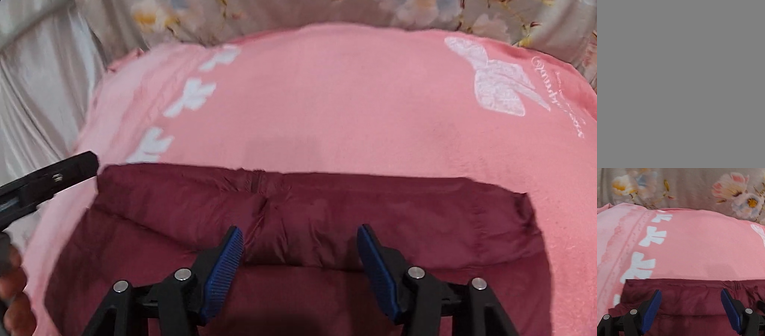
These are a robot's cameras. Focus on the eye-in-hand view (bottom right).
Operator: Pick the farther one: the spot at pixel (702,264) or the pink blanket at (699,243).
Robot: the pink blanket at (699,243)
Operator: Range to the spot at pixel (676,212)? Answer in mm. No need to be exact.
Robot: 516 millimeters
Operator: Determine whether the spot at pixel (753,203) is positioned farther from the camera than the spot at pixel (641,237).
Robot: yes
